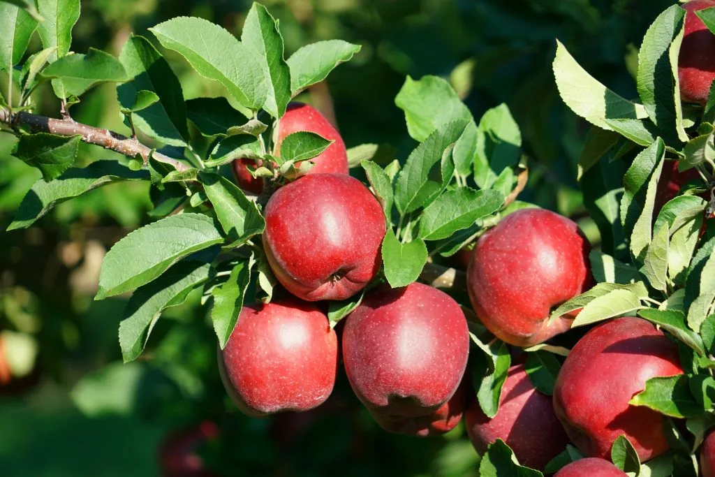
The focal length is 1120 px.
I'd like the distance from the camera to the apple leaf at x=154, y=251.
(A) 63.3 cm (B) 6.0 cm (C) 28.9 cm (D) 13.2 cm
=> (A)
What's the straight distance from the ripe red apple at x=615, y=387 over to the green leaf at x=68, y=189?
(A) 32.6 cm (B) 15.1 cm (C) 70.6 cm (D) 152.5 cm
=> (A)
Distance of the point at x=279, y=343 relative to the apple leaf at x=154, y=251?
(A) 8.9 cm (B) 3.0 cm (C) 5.2 cm (D) 15.2 cm
=> (A)
How far back from the lens is the point at x=653, y=269?
(A) 402.0 cm (B) 215.3 cm (C) 61.8 cm (D) 115.3 cm
=> (C)
Tell me how far into the scene the green leaf at x=68, y=189 sits, measured from the camera.
(A) 7.2 cm (B) 15.0 cm (C) 64.7 cm (D) 31.2 cm
=> (C)
i need the depth for the ripe red apple at x=615, y=387
(A) 31.8 cm (B) 60.1 cm
=> (B)
